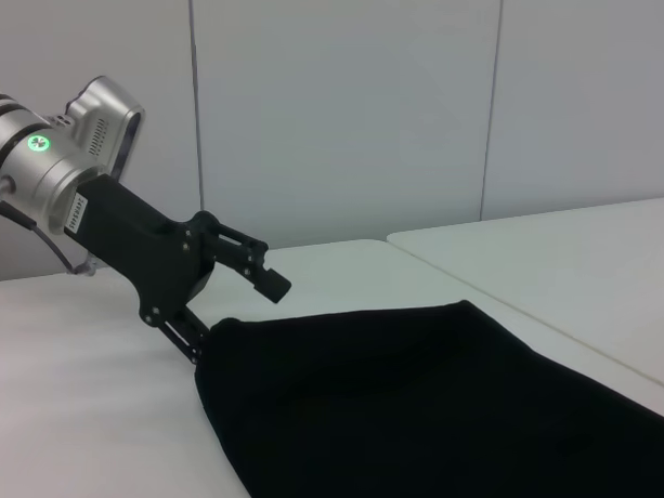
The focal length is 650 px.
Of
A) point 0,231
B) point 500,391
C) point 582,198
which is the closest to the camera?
point 500,391

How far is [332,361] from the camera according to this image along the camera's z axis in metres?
0.47

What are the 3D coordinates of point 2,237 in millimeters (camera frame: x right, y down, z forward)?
(-355, -12, 718)

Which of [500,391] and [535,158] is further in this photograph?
[535,158]

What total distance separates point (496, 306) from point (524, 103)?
414mm

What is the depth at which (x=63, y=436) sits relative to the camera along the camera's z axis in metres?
0.41

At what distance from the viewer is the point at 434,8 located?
82.4cm

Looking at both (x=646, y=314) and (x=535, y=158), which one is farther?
(x=535, y=158)

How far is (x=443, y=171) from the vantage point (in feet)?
2.94

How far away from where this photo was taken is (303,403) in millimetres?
425

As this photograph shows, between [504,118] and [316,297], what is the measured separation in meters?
0.44

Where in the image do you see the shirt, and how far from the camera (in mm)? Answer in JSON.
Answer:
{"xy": [439, 402], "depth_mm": 436}

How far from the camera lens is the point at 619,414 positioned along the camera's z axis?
1.407 feet

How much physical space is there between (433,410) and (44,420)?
248 mm

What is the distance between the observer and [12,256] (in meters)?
0.73

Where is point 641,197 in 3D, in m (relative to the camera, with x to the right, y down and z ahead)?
(0.488, -0.081, 1.039)

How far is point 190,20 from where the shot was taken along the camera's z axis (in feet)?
2.38

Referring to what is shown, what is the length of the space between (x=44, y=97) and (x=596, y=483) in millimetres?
627
